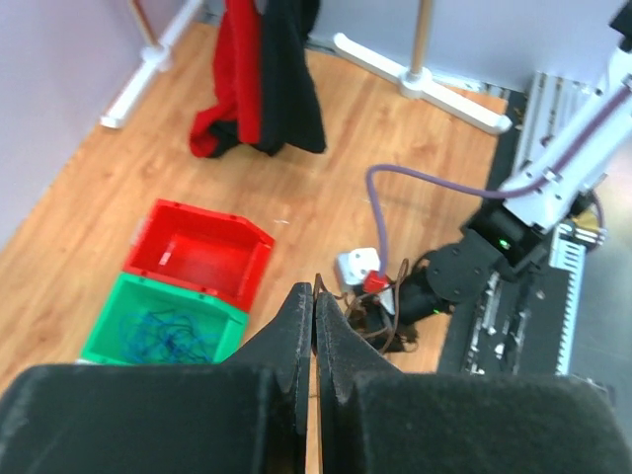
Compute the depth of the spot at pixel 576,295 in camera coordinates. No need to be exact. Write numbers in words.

Sixty-two centimetres

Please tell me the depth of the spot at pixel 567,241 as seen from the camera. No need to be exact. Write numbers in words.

Sixty-six centimetres

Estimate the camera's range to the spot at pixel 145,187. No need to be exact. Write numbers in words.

Seventy-three centimetres

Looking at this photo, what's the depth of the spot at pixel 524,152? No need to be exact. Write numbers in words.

Seventy-three centimetres

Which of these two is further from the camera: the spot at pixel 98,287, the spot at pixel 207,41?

The spot at pixel 207,41

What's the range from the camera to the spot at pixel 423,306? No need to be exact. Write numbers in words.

Forty-seven centimetres

